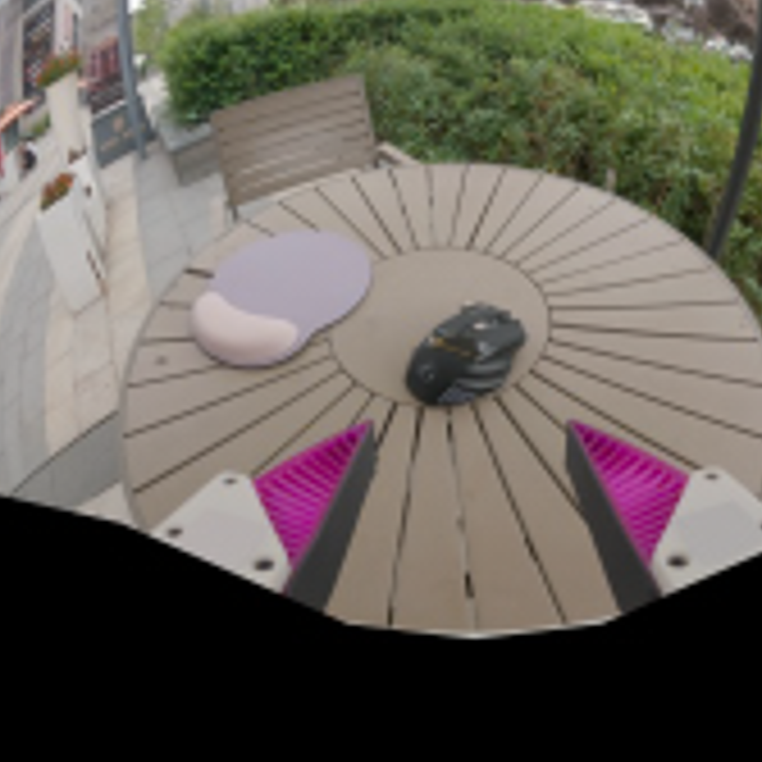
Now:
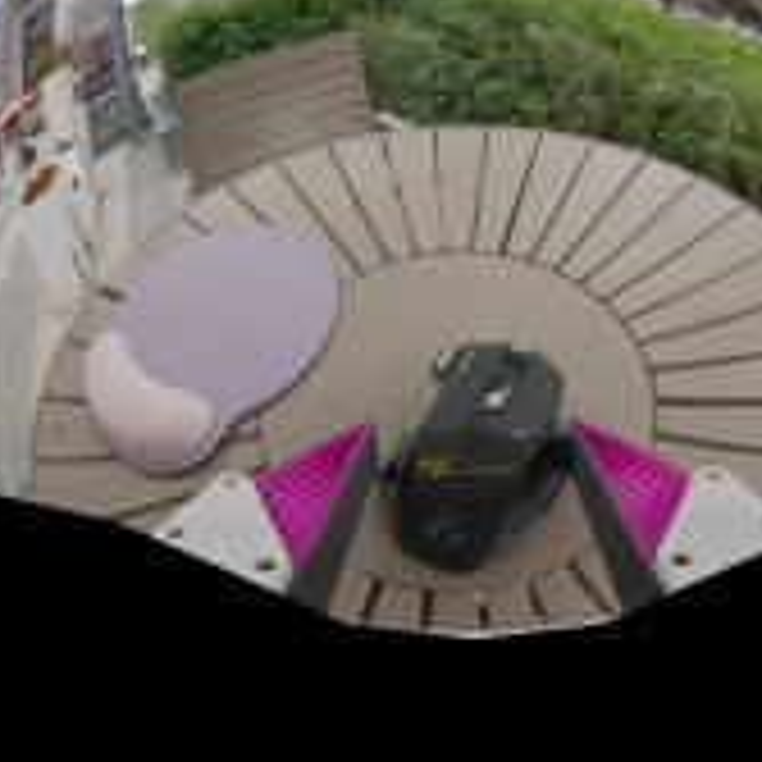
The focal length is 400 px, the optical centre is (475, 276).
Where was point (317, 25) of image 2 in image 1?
[318, 49]
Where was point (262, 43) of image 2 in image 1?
[266, 66]
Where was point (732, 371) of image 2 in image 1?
[607, 314]
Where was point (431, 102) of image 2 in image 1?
[424, 129]
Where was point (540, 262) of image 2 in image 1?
[492, 252]
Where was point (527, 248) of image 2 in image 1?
[484, 244]
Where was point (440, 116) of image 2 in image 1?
[432, 141]
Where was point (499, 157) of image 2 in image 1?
[473, 187]
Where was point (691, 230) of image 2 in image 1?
[600, 233]
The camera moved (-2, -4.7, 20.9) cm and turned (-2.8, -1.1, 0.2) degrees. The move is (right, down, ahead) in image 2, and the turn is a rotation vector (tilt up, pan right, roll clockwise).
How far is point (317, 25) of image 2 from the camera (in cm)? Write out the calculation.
In image 1: (318, 49)
Lens distortion: too large to triangulate
Depth ≈ 263.4 cm
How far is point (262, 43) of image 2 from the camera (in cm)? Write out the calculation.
In image 1: (266, 66)
Lens distortion: too large to triangulate
Depth ≈ 242.6 cm
